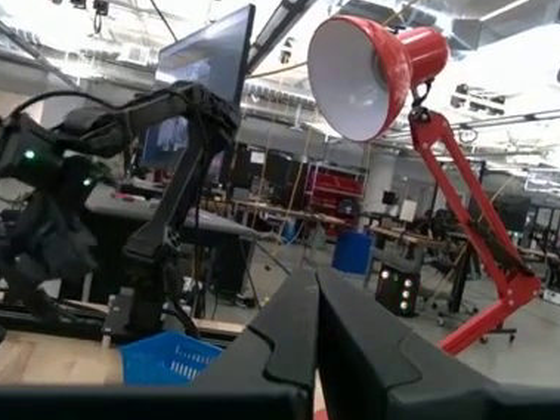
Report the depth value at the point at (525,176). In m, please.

5.278 m

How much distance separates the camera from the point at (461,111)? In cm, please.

496.9 cm

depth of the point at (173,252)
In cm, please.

74.3 cm

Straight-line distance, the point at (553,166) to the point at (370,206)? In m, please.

1.948 m

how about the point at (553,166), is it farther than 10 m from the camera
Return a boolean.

false

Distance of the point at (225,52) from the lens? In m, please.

1.222 m

